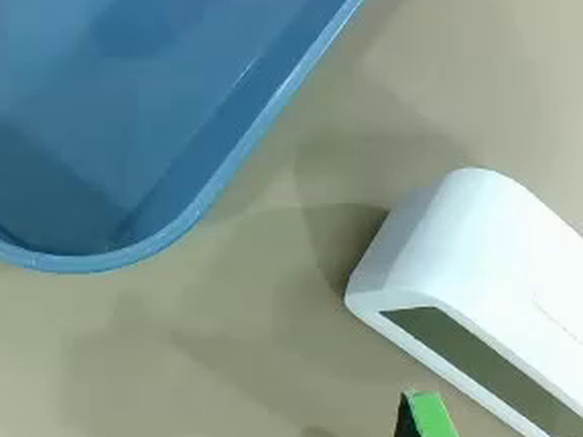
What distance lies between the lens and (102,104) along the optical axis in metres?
0.24

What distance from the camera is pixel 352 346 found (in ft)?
0.87

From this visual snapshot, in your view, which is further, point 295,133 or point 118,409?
point 295,133

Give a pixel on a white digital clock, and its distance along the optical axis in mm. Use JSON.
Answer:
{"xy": [516, 320], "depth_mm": 206}

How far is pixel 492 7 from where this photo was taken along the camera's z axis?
0.30 m

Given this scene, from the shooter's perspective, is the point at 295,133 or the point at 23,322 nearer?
the point at 23,322

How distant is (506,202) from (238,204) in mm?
94

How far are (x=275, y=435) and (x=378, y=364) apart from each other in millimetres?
46

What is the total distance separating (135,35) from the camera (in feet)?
0.81

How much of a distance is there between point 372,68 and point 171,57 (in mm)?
78

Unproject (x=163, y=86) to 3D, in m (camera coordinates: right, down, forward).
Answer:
(-0.043, -0.045, 0.246)

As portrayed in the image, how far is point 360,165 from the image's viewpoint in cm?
27.2

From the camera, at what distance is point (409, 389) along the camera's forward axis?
0.27 meters

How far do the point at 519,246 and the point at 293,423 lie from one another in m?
0.10

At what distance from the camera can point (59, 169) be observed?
233 millimetres

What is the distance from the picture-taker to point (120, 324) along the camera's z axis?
0.787 ft

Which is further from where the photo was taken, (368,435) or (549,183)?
(549,183)

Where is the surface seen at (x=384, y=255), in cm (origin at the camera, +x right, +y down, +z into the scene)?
(3.1, 1.2, 24.0)
